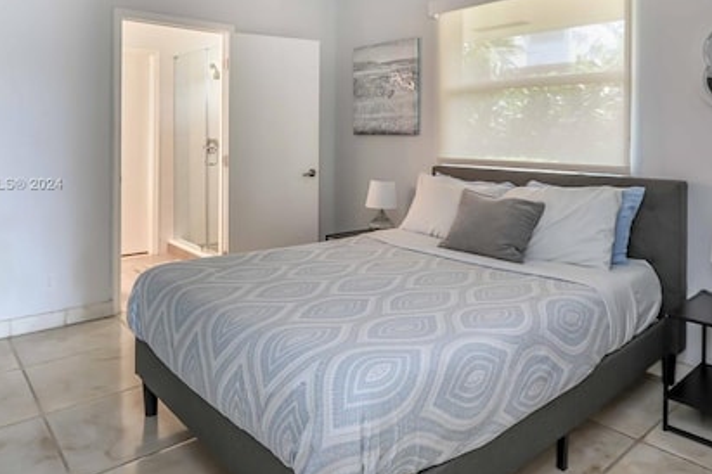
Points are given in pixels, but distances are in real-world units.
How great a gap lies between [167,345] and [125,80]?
4.59m

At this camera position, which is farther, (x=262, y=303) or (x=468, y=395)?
(x=262, y=303)

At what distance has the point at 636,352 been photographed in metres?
2.51

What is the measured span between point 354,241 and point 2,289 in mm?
2289

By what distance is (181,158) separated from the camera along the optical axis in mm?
6063

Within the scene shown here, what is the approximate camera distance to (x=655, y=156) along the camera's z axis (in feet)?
9.40

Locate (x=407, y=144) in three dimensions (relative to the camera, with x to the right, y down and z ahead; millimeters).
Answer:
(422, -751, 4387)

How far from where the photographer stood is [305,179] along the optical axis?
4.84 metres

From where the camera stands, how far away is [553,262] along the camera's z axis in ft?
8.97

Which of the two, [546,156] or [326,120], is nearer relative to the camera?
[546,156]

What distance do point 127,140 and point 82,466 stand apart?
4.42 meters

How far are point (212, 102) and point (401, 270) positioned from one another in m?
3.64

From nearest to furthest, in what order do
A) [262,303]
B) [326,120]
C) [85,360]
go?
[262,303]
[85,360]
[326,120]

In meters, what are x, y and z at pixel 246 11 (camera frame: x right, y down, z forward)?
(-0.89, -1.85, 4.44)

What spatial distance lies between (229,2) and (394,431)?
3849 millimetres

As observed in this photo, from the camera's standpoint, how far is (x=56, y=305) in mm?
3948

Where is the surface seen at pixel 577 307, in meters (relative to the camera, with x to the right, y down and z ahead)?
(0.87, 0.27, 2.15)

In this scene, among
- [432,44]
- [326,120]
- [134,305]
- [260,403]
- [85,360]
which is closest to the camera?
[260,403]

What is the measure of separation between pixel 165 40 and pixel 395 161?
2846 millimetres

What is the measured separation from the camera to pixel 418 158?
170 inches

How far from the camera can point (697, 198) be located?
272 centimetres

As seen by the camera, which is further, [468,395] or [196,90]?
[196,90]

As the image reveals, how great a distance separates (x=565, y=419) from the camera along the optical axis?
7.00ft
